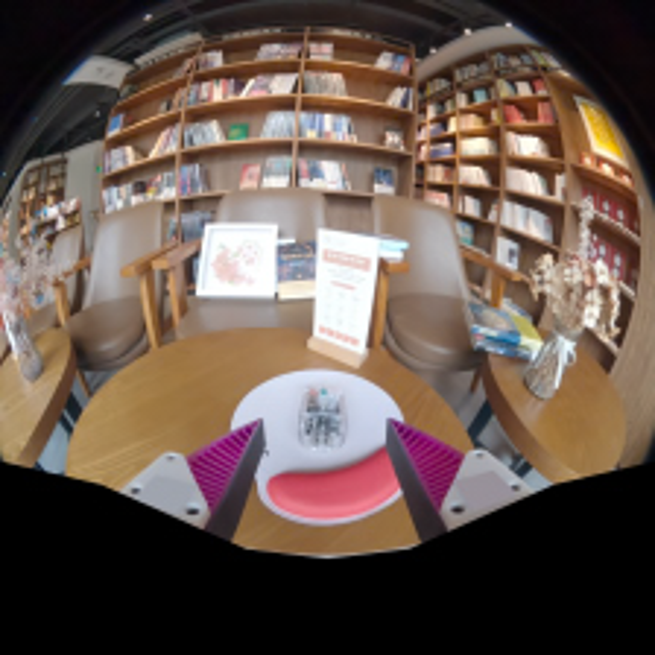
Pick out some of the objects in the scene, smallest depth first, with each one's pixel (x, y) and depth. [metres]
1. red curved object: [364, 486], 0.231 m
2. white plate: [276, 402], 0.355 m
3. white menu sign: [346, 264], 0.390 m
4. book: [483, 320], 0.535 m
5. brown leather chair: [425, 328], 0.789 m
6. white picture frame: [238, 258], 0.896 m
7. book: [296, 261], 0.924 m
8. brown leather chair: [293, 211], 0.954 m
9. book: [238, 130], 1.443 m
10. book: [250, 171], 1.685 m
11. book: [384, 179], 1.760 m
12. book: [507, 250], 1.881 m
13. book: [466, 232], 2.606 m

